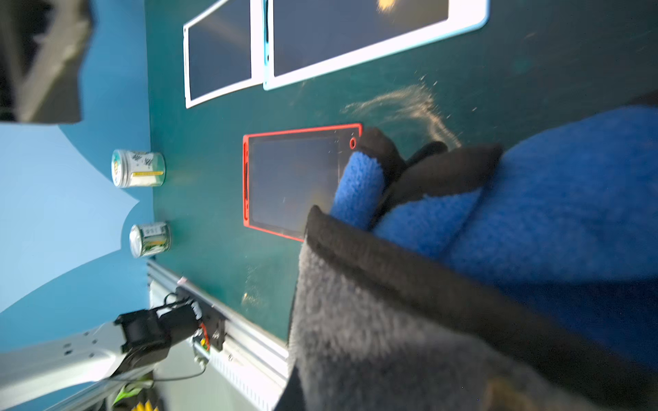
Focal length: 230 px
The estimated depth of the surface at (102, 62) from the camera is 561mm.
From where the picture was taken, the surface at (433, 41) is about 216mm away.
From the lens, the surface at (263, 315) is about 386mm away.
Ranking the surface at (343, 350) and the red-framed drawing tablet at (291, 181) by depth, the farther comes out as the red-framed drawing tablet at (291, 181).
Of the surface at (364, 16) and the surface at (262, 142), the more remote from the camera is the surface at (262, 142).
